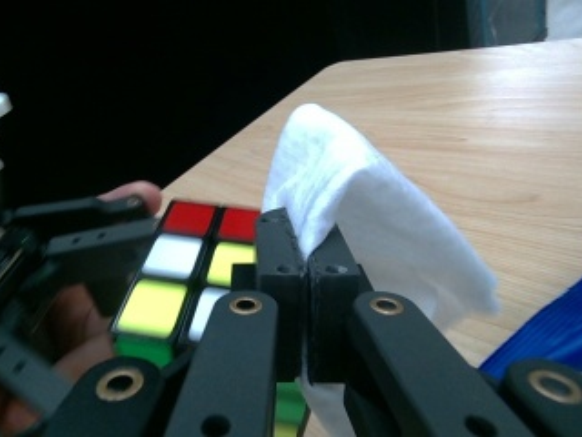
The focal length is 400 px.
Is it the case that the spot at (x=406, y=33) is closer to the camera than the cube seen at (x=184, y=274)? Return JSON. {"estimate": false}
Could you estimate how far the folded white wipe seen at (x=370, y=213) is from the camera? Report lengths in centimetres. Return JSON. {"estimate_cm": 9.7}
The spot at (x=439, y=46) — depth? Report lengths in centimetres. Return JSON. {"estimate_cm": 134.3}
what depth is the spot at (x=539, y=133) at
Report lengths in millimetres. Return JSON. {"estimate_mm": 315}
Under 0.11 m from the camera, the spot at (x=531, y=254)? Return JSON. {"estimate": false}
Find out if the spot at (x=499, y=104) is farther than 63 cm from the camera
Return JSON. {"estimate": false}
